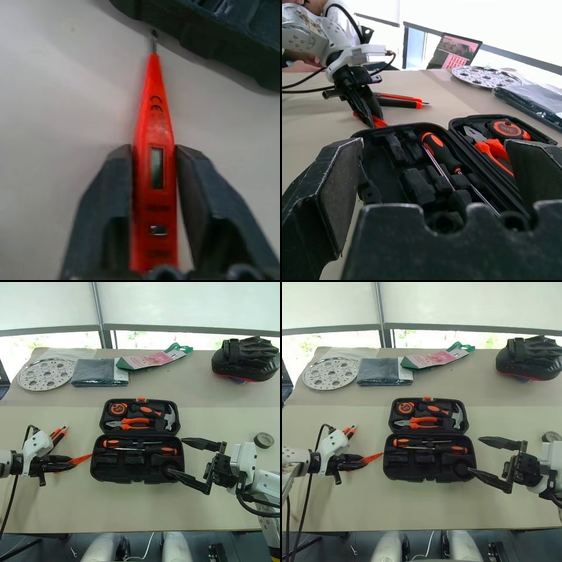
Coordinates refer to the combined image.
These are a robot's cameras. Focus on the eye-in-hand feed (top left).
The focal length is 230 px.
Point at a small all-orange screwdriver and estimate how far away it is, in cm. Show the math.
Pixel: (153, 169)
Edge pixels: (133, 152), (174, 152)
Apparent size = 174 - 133 = 41 px
Actual size ≈ 1.7 cm
Distance from the camera = focal length * actual size / apparent size = 230 * 1.7 / 41 = 9.5 cm
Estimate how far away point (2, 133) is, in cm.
9.9
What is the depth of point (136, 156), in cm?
9.2
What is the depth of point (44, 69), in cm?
10.8
